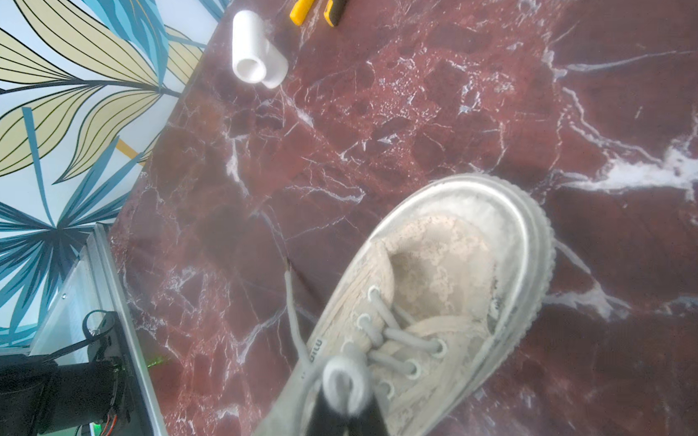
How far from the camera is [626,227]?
0.15m

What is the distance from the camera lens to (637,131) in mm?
158

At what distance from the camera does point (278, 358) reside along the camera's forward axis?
0.792 ft

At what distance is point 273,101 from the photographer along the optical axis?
331mm

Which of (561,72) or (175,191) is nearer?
(561,72)

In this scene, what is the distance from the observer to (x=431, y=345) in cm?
13.5

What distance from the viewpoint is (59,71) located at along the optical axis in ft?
1.32

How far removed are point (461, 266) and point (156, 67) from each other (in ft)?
1.88

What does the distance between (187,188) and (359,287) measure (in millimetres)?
325

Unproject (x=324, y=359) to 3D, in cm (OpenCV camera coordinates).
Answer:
(-1.3, 7.1, 15.1)

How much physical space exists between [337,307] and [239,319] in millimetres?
153

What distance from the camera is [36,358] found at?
0.28 meters

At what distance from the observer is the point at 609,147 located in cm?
16.2

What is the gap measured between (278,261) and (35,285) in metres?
0.57

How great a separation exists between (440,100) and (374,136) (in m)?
0.06

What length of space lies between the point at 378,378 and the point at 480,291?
6.3 cm

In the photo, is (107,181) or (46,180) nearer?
(46,180)

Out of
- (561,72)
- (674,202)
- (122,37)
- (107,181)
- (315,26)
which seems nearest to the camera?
(674,202)

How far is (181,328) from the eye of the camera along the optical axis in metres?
0.32

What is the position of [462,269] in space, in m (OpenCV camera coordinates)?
(0.058, 0.025, 0.145)

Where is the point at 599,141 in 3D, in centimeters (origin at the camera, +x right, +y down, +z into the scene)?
(14.3, -4.1, 16.5)

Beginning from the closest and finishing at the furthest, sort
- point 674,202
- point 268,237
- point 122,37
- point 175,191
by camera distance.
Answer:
point 674,202 < point 268,237 < point 175,191 < point 122,37

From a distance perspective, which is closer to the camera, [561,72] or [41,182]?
[561,72]
